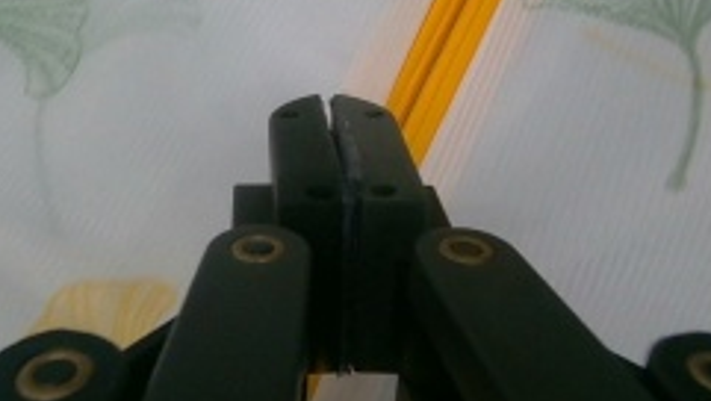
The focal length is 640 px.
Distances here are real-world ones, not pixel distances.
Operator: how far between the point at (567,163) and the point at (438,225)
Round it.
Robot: 5 cm
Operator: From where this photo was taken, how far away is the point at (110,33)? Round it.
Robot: 12 cm
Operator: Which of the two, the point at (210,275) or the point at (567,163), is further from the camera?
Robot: the point at (567,163)
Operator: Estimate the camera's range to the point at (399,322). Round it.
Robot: 8 cm
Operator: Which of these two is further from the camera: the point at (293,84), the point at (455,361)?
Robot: the point at (293,84)
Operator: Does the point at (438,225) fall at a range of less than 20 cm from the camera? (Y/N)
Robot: Y
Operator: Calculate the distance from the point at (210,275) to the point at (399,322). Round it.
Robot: 3 cm
